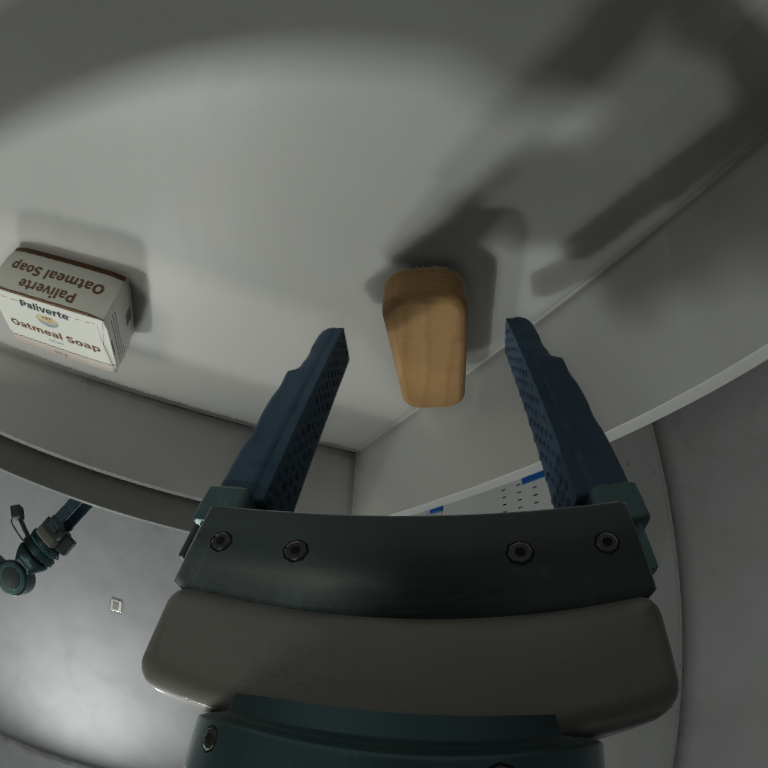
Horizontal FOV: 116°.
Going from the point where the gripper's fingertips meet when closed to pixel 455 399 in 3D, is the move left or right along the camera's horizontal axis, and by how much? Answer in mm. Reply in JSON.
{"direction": "right", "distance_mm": 22}

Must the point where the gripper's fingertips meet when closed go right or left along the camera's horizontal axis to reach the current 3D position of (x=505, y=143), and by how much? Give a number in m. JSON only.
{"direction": "right", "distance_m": 0.026}

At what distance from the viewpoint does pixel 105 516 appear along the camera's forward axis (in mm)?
2058

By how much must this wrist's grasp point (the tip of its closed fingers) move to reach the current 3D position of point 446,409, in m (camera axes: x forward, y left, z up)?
(0.094, -0.025, -0.038)

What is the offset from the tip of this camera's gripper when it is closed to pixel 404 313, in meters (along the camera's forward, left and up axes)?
(-0.015, 0.010, 0.008)

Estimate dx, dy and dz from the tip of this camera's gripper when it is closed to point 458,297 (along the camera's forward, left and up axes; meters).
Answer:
(-0.021, -0.011, 0.014)

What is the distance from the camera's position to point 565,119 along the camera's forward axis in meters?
0.102

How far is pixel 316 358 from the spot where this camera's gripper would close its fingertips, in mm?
51

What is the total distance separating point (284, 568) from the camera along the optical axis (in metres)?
0.056

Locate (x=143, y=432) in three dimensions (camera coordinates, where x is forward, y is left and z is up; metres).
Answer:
(0.287, 0.214, -0.043)

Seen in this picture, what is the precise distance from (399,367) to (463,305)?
51 mm

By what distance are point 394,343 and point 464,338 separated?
3.1 cm

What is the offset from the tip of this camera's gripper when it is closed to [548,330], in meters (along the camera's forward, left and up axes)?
(0.024, -0.071, 0.009)

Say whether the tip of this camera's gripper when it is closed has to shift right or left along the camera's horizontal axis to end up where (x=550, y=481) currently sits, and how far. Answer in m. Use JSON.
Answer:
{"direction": "right", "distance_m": 0.026}

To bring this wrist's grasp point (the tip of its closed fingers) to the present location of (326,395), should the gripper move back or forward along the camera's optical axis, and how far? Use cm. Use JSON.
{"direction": "back", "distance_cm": 3.1}

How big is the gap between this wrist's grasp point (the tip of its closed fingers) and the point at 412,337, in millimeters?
6

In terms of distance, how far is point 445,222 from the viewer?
149mm

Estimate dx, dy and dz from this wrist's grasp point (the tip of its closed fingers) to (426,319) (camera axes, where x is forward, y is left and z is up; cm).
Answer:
(-1.2, 0.1, 0.7)

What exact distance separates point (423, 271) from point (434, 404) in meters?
0.089

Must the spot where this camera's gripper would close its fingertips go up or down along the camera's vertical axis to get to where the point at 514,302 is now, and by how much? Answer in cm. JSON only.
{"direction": "up", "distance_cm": 2.3}
